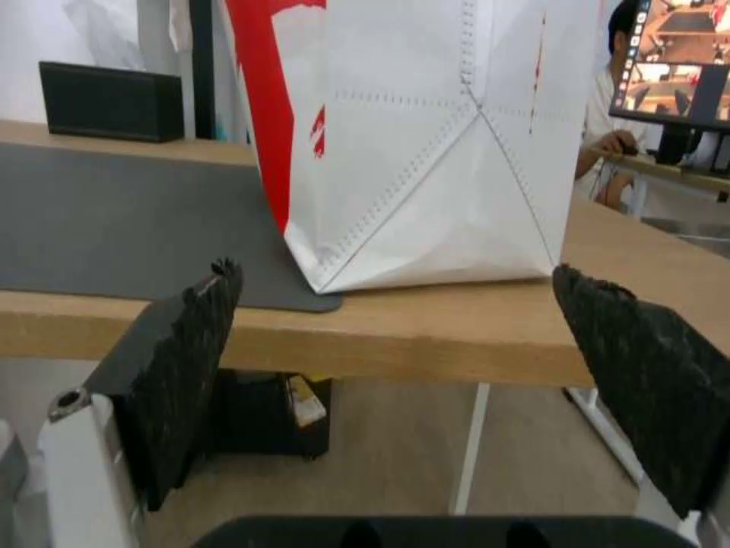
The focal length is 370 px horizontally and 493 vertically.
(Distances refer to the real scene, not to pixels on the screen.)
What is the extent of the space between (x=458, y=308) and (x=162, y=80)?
2.392 ft

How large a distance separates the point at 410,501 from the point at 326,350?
41.96 inches

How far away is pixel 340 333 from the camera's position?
202 mm

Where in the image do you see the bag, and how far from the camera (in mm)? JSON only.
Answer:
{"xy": [425, 153], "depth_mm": 225}

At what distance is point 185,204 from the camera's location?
0.39 metres

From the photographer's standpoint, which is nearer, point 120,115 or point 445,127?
point 445,127

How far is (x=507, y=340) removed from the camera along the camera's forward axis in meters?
0.20

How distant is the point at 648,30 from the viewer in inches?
40.87

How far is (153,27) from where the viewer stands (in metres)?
0.78

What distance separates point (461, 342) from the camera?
0.20 m

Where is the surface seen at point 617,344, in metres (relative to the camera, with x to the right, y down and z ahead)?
(0.065, 0.014, 0.095)

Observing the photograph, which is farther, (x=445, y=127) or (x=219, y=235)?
(x=219, y=235)

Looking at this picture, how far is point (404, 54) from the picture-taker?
0.21 metres

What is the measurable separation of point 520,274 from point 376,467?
1.07 meters

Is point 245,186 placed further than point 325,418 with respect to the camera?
No

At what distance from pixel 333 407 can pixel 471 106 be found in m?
1.28

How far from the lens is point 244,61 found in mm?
241

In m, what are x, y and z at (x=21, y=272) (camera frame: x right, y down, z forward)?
(-0.225, 0.000, 0.240)
